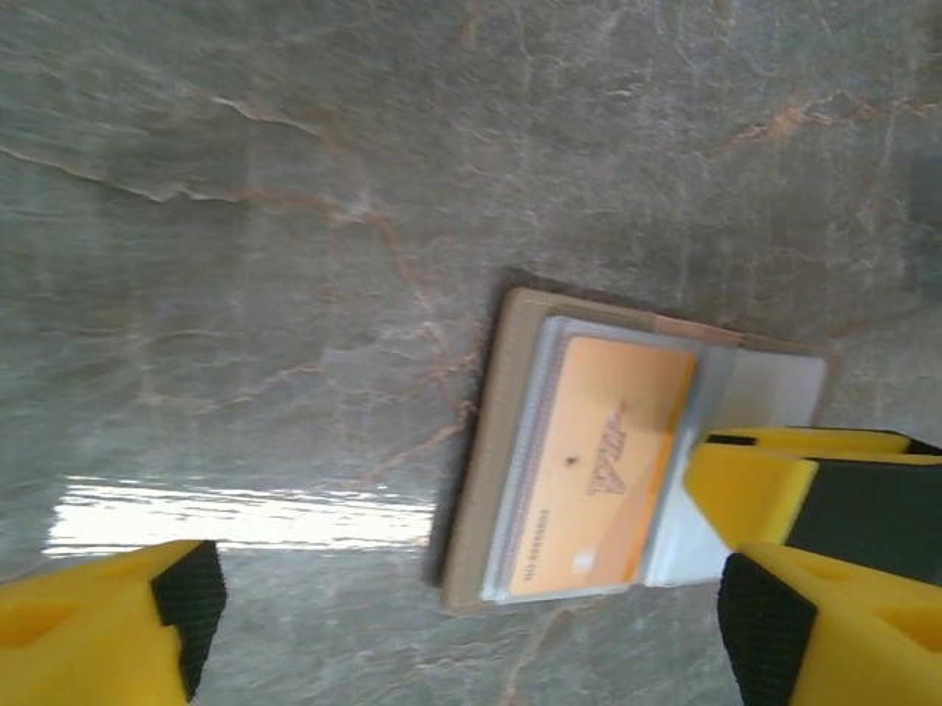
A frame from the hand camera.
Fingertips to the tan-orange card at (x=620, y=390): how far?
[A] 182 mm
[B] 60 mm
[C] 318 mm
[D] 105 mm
[D] 105 mm
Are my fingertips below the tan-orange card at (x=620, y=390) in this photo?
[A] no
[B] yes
[B] yes
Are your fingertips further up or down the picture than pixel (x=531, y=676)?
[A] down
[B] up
[B] up
